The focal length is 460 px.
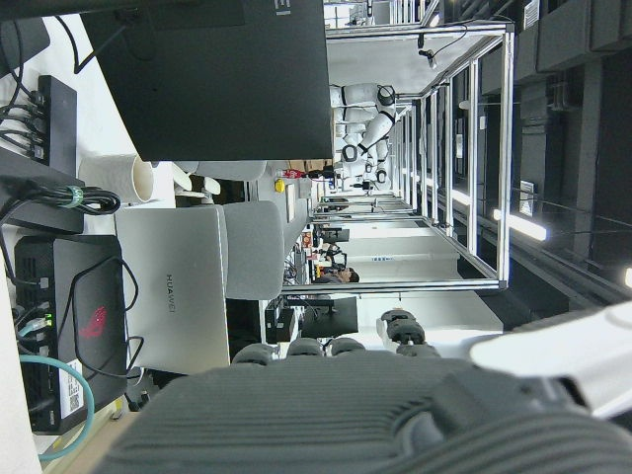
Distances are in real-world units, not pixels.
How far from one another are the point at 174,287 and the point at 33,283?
0.789ft

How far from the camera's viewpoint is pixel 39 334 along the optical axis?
2.031 feet

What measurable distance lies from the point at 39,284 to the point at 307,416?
652 millimetres

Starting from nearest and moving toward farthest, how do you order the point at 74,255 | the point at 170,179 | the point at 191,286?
the point at 74,255 → the point at 191,286 → the point at 170,179

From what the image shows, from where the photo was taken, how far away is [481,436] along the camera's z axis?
0.211 ft

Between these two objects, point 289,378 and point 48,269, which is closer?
point 289,378

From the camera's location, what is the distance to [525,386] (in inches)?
3.15

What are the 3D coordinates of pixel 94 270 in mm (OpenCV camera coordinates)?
(-346, 46, 709)

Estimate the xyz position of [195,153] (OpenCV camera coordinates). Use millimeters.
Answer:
(-196, -139, 734)

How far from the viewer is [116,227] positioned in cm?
82.1

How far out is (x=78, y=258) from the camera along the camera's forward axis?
26.50 inches

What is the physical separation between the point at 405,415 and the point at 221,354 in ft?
2.619

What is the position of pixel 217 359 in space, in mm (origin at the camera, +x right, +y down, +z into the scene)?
(-183, 220, 841)

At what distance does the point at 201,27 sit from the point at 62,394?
510mm

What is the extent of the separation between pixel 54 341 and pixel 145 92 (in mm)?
374

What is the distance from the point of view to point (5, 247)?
58.7cm

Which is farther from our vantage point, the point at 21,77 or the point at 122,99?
the point at 122,99

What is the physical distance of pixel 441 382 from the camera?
0.084 meters

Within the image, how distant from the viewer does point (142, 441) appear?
0.087m

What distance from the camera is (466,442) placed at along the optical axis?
0.064m

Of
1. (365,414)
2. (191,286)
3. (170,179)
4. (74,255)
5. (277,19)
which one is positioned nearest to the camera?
(365,414)

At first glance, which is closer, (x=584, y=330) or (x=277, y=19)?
(x=584, y=330)

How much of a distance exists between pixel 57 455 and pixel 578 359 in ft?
2.211
